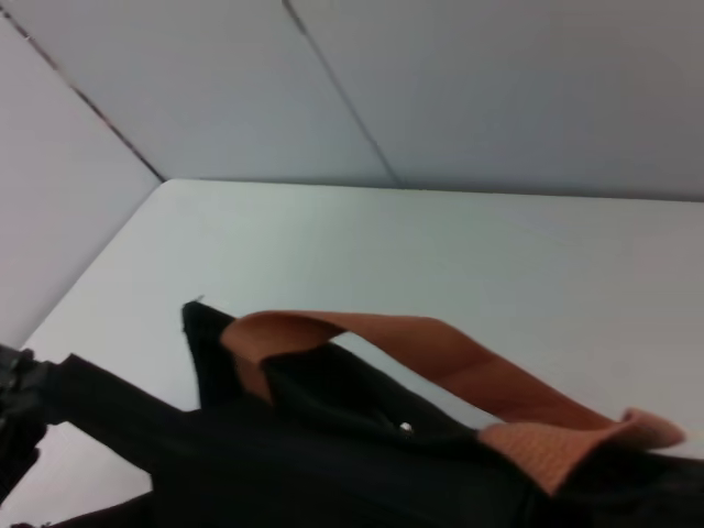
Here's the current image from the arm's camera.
<question>Do you think point [405, 34] or point [226, 77] is closer to the camera? Format: JSON</question>
<answer>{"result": "point [405, 34]"}</answer>
<question>Say the depth of point [609, 244]. Answer in mm. Format: JSON</question>
<answer>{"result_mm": 461}</answer>
<question>what depth is point [252, 83] at
Answer in mm. Format: JSON</question>
<answer>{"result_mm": 620}</answer>
<question>How far from the camera would you say point [543, 341] is? Answer in mm. Format: JSON</question>
<answer>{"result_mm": 436}</answer>
<question>Determine whether point [591, 234] is positioned at a distance of less than 400 millimeters from the camera. Format: JSON</question>
<answer>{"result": false}</answer>
<question>Please tell me the depth of point [471, 295] as seen from the camera. Answer in mm. Format: JSON</question>
<answer>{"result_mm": 492}</answer>
